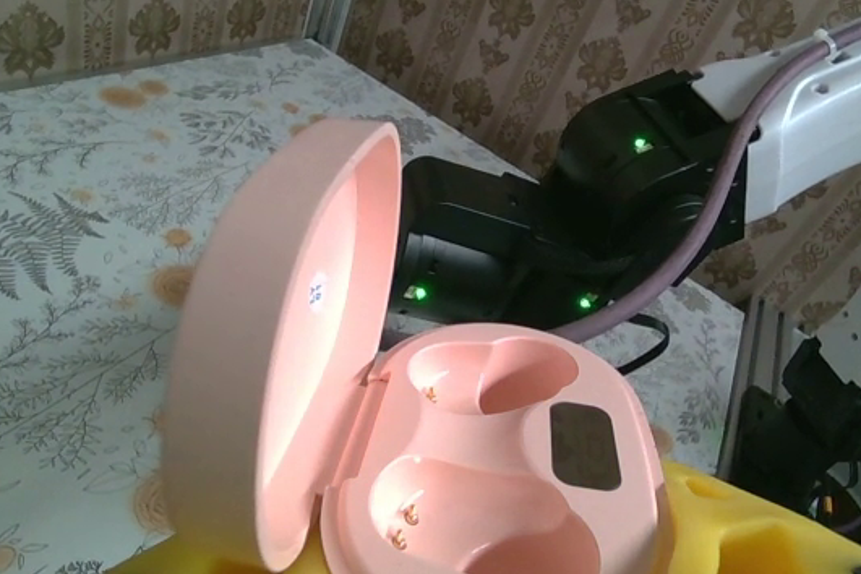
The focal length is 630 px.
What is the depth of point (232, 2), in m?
0.786
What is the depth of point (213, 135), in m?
0.631
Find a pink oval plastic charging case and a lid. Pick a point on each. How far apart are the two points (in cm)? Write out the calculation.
Pink oval plastic charging case: at (475, 471), depth ≈ 7.5 cm
Lid: at (307, 232), depth ≈ 5.6 cm
Gap across the image ≈ 3.1 cm
Depth gap = 7.5 - 5.6 = 1.9 cm
Distance = √(gap across the image² + depth gap²) = √(3.1² + 1.9²) = 3.6 cm
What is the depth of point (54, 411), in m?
0.364
